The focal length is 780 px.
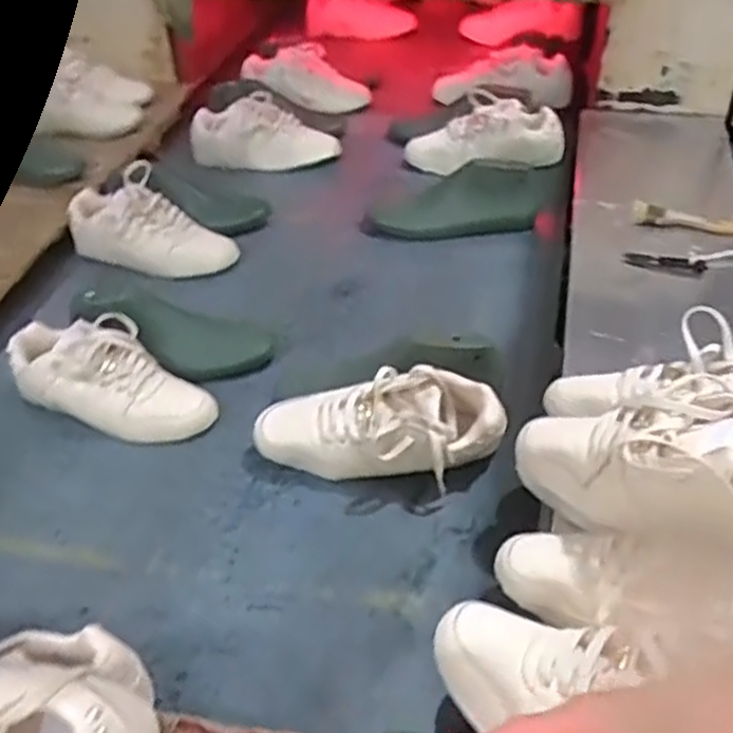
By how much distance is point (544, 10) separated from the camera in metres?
1.554

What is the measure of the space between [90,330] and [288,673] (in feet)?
1.486

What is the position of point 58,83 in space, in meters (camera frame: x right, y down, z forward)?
(-0.515, -0.473, 1.313)

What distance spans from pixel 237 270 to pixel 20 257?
0.996 ft

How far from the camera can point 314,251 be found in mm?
1141

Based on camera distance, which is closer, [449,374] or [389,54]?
[449,374]

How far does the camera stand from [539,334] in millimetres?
1105

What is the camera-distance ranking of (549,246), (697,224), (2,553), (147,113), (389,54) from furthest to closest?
(389,54), (147,113), (549,246), (697,224), (2,553)

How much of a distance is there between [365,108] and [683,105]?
549 mm

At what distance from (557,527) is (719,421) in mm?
204

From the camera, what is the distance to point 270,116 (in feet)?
4.300

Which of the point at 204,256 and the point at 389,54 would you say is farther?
the point at 389,54

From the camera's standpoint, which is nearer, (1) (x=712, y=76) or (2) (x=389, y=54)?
(1) (x=712, y=76)

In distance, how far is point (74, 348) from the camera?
88.0cm

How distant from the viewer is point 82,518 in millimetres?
806

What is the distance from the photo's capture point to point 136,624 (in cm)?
70.0

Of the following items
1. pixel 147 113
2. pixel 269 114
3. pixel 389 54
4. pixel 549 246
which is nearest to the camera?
pixel 549 246

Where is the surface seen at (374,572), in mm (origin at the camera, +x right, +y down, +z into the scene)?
(7, 192, 731)

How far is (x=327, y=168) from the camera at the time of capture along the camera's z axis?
1.324 metres

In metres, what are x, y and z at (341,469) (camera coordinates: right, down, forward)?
(-0.025, 0.105, 0.803)

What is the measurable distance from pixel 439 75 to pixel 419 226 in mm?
472

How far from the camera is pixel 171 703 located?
2.114 feet

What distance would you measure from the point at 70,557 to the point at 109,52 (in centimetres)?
107.3
